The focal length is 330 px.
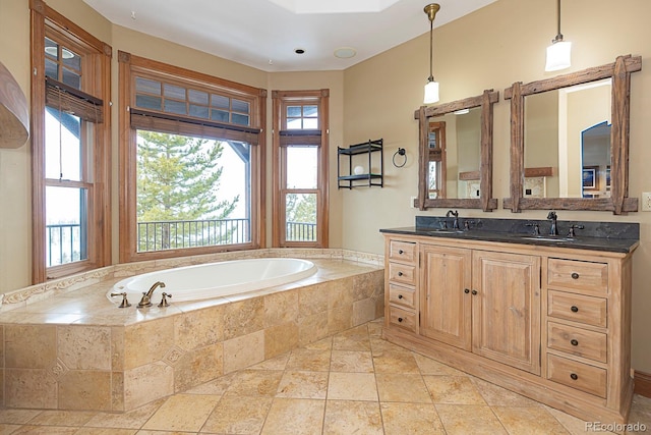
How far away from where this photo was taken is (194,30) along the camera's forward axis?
3170mm

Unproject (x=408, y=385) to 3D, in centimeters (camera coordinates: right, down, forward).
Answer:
(53, 108, 214)

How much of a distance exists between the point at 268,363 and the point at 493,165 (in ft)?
7.65

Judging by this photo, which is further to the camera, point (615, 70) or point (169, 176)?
point (169, 176)

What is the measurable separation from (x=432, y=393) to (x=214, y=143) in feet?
10.8

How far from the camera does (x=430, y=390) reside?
208 centimetres

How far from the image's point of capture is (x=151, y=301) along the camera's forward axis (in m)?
2.23

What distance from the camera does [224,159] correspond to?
3.94 m

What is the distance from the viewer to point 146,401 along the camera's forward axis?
1.94 m

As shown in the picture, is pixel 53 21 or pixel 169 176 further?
pixel 169 176

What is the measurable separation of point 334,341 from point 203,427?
1.29 metres

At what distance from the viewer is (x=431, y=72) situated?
312cm

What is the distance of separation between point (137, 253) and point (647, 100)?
13.5 feet

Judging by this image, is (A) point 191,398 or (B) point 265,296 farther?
(B) point 265,296

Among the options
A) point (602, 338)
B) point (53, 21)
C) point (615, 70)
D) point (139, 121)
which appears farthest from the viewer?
point (139, 121)

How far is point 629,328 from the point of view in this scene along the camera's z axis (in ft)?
6.34

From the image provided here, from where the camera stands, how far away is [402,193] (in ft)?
11.3

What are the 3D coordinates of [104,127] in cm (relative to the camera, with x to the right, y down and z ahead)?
(-200, -81, 300)

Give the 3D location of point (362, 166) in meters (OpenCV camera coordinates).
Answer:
(0.43, -0.59, 3.84)

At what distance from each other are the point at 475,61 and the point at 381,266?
2.07m

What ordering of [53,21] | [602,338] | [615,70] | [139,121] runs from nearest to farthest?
[602,338]
[615,70]
[53,21]
[139,121]

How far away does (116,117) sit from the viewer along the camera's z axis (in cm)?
309

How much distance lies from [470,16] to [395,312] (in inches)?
102
